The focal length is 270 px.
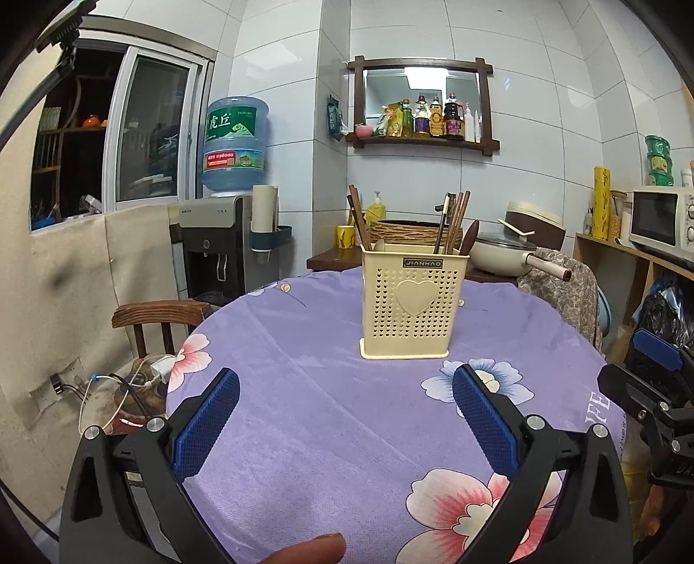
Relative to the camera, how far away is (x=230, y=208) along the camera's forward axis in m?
0.81

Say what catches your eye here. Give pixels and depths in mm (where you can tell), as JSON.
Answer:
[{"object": "wooden chair", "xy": [160, 316], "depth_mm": 491}, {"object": "water dispenser", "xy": [221, 243]}, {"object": "purple floral cloth", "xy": [312, 390], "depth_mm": 303}, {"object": "cream perforated utensil holder", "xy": [413, 303], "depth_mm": 344}]

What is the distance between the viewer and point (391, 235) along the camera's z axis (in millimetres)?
942

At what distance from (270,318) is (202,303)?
171 mm

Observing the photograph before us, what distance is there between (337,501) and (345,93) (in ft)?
5.11

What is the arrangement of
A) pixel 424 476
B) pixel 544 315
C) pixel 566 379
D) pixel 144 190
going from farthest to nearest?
pixel 144 190
pixel 544 315
pixel 566 379
pixel 424 476

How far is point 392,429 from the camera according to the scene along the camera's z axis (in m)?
0.24

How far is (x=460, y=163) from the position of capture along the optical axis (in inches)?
44.61

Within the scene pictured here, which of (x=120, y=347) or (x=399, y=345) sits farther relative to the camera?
(x=120, y=347)

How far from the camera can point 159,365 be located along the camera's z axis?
43.2 centimetres

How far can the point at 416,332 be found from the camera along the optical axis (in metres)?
0.36

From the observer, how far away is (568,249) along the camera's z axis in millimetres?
1052

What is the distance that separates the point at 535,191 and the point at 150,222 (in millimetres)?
1747

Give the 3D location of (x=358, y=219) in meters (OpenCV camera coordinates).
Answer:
(0.017, -0.103, 0.370)

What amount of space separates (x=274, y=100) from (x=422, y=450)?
4.199 feet

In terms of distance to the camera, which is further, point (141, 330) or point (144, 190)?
point (144, 190)

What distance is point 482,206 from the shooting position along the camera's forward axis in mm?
1161

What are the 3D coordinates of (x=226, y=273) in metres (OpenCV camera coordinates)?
(-0.448, -0.068, 0.919)
